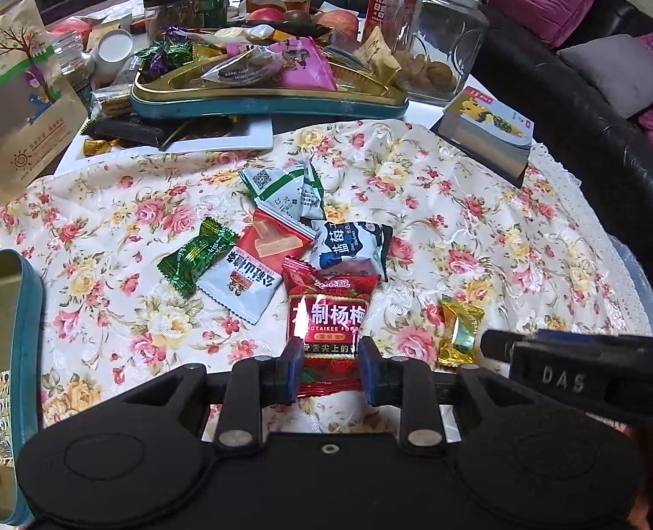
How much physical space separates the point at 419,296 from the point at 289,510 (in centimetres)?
19.3

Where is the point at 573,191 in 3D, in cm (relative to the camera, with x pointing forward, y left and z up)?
(33.0, -33.0, 10.1)

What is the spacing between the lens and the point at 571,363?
0.081 meters

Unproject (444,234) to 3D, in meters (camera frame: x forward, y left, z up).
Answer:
(0.256, -0.098, 0.026)

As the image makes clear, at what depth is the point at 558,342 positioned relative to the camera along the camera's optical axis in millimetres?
95

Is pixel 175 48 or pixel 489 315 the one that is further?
pixel 175 48

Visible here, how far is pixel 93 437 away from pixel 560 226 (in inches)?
15.71

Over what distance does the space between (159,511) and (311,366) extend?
136 mm

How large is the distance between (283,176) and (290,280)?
80 millimetres

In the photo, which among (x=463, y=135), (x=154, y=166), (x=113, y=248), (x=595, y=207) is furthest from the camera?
(x=595, y=207)

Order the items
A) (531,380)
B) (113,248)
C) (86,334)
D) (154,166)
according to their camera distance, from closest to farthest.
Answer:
(531,380)
(86,334)
(113,248)
(154,166)

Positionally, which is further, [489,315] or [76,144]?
[76,144]

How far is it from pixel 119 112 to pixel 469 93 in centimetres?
43.0

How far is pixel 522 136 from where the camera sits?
0.313m

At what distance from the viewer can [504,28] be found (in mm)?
711

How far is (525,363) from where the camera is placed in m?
0.104

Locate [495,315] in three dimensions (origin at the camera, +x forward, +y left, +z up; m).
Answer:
(0.206, -0.121, -0.036)

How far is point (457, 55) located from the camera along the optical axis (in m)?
0.333

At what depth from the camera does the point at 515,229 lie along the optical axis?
10.60 inches

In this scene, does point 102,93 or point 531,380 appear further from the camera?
point 102,93

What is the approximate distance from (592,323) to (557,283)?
57 millimetres

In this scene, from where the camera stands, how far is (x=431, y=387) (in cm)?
8.1

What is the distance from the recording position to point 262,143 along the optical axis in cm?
26.7
